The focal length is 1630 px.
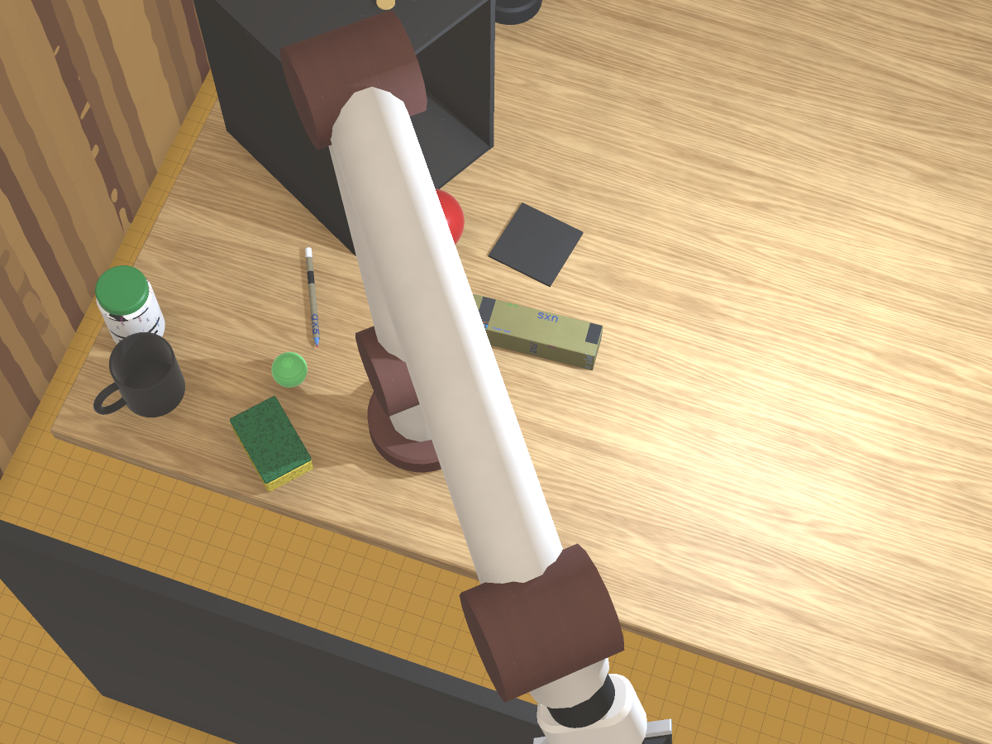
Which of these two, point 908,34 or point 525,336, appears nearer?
point 525,336

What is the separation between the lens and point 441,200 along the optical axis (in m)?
2.017

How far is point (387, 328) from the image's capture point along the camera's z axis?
1.718 meters

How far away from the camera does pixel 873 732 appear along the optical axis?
2507mm

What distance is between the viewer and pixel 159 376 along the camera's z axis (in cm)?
199.2

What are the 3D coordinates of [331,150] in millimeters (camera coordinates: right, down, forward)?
(-156, -210, 1548)

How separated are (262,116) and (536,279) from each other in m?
0.393

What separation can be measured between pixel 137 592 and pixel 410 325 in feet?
1.885

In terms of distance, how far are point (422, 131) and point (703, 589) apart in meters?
0.707

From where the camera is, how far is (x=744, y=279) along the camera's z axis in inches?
81.08

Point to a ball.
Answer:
(289, 369)

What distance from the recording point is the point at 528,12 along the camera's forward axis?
220.6 cm

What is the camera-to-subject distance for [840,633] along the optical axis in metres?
1.866

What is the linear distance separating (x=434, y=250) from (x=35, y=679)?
1.416 meters

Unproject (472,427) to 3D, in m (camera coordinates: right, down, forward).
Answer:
(-0.020, 0.047, 1.374)

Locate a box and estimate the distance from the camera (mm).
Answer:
(540, 332), 1978 mm

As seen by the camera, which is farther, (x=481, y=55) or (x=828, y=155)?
(x=828, y=155)

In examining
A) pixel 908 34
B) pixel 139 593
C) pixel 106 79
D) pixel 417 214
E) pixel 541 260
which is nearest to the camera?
pixel 417 214

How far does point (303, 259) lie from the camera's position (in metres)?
2.067
